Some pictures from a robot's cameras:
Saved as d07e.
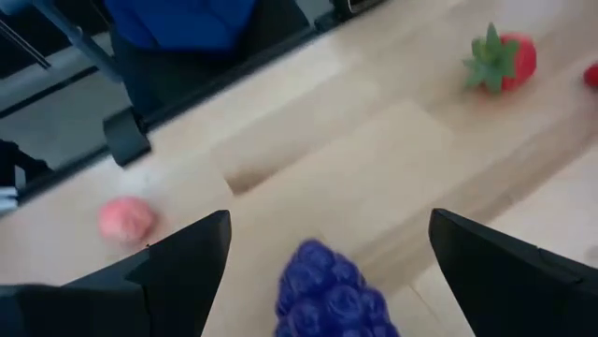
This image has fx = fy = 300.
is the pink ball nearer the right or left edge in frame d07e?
Left.
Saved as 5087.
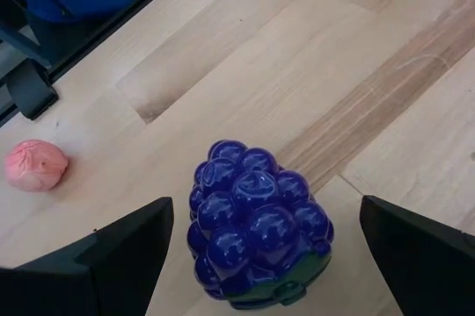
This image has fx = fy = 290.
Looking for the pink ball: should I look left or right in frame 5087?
Left.
